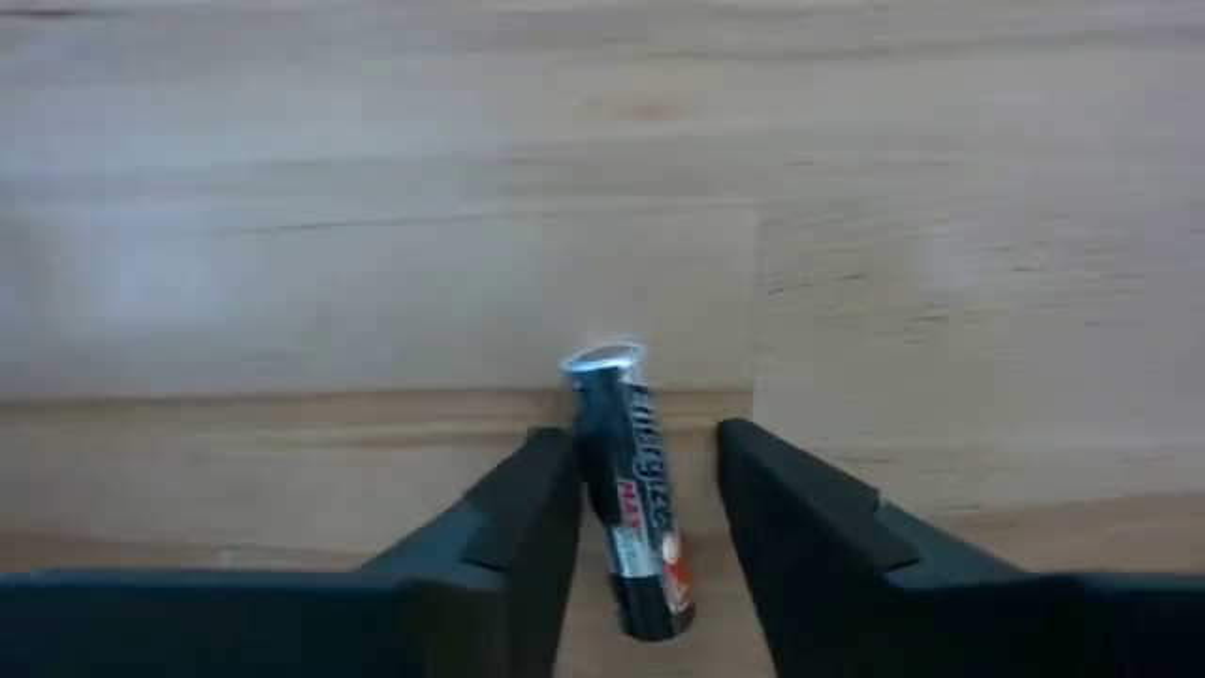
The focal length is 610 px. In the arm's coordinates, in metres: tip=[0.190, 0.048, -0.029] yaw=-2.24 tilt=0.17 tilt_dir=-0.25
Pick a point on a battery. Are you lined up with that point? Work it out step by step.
Battery: pixel (616, 432)
Spot straight below the gripper: (662, 450)
Error right in the image ≈ -0.007 m
Error up in the image ≈ 0.011 m
Image right, in the arm's axes = (cos(yaw), sin(yaw)) = (cos(-2.24), sin(-2.24)) = (-0.620, -0.784)
Image up, in the arm's axes = (-sin(yaw), cos(yaw)) = (0.784, -0.620)
Move = error right · image right + error up · image up = -0.007 · (-0.620, -0.784) + 0.011 · (0.784, -0.620) = (0.013, -0.001) m
New position = tip + move = (0.190, 0.048) + (0.013, -0.001) = (0.203, 0.047) m
Length of the move = √(0.013² + (-0.001)²) = 0.013 m
Lined up (within 0.02 m)? 0.013 < 0.02, so yes
